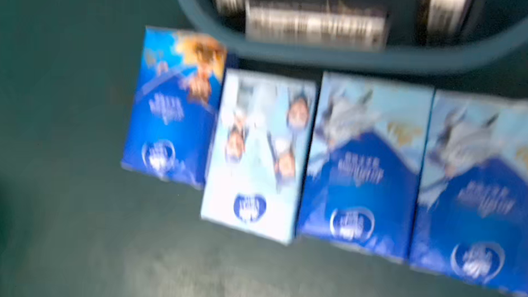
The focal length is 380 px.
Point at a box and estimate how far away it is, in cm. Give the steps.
Location: (268, 104)
Opposite edges: (211, 147), (304, 163)
Size in the image = √((304 − 211)² + (163 − 147)²) = 94 px
Physical size ≈ 4.7 cm
Distance = focal length × physical size ÷ size in the image = 380 × 4.7 ÷ 94 = 19.0 cm
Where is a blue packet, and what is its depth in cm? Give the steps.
Location: (366, 155)
Opposite edges: (309, 157), (418, 175)
Size in the image = √((418 − 309)² + (175 − 157)²) = 110 px
Physical size ≈ 4.8 cm
Distance = focal length × physical size ÷ size in the image = 380 × 4.8 ÷ 110 = 16.6 cm
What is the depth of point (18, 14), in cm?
27.0
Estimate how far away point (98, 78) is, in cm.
24.7
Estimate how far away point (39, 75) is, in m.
0.261
